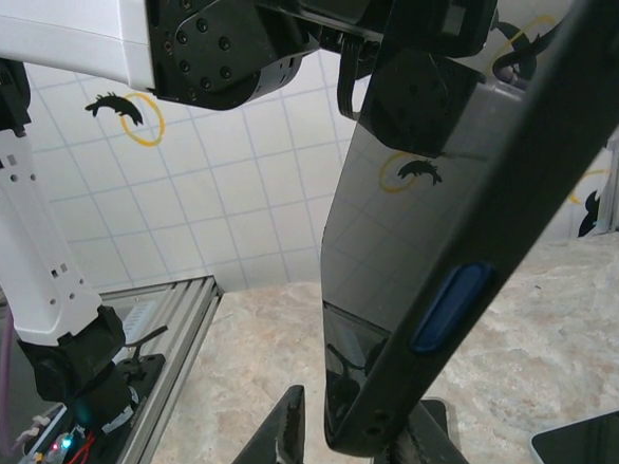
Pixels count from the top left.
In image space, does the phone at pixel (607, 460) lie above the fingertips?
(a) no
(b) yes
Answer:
(a)
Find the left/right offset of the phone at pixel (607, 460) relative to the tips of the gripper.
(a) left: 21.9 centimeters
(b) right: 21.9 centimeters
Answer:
(b)
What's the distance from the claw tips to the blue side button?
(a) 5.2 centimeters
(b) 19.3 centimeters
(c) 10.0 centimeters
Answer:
(a)
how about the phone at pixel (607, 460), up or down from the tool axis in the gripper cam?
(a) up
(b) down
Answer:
(b)
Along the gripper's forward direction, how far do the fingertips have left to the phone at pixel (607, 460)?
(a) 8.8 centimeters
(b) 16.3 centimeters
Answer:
(b)
